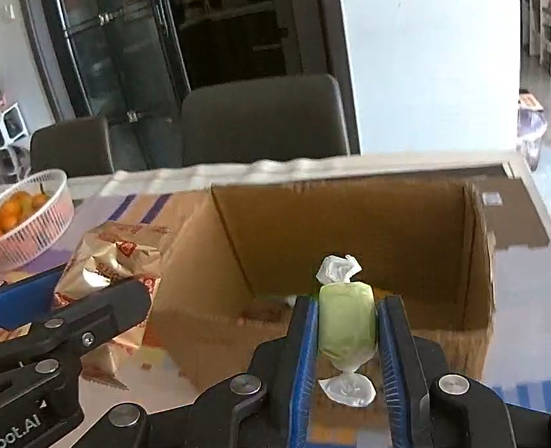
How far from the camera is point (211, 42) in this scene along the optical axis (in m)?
3.372

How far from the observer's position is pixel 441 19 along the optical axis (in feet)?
3.641

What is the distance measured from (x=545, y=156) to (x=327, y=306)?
87.90 inches

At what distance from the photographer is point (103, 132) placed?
2.939 feet

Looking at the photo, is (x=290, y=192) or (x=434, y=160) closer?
(x=290, y=192)

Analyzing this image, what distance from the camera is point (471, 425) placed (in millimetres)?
61

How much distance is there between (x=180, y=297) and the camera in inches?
12.60

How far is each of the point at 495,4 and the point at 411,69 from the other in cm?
37.5

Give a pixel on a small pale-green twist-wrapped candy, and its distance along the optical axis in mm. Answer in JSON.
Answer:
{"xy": [345, 319], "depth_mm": 117}

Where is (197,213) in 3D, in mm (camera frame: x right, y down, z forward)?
(-69, -8, 352)

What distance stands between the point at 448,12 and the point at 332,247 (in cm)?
112.0

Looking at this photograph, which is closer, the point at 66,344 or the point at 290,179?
the point at 66,344

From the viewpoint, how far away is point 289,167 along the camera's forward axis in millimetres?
701

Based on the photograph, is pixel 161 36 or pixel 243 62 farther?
pixel 243 62

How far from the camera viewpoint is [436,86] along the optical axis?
1.255 meters

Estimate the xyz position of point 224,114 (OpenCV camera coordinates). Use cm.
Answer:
(-11.3, -23.1, 84.0)

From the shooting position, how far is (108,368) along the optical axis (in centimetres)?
16.5

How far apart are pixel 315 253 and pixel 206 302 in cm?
11.2
